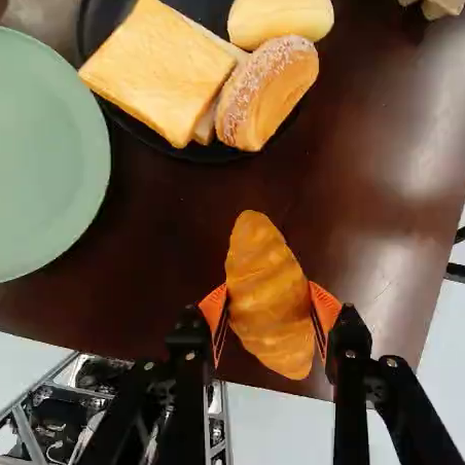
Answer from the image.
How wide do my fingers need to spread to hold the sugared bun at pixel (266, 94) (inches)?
~2.6 in

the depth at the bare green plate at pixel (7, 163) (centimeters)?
~23.7 cm

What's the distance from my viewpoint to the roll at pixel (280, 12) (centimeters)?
~24.2 cm

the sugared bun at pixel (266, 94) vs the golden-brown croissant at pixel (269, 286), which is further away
the sugared bun

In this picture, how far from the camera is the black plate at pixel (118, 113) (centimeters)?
~24.9 cm

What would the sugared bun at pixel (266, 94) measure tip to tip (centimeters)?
~12.8 cm

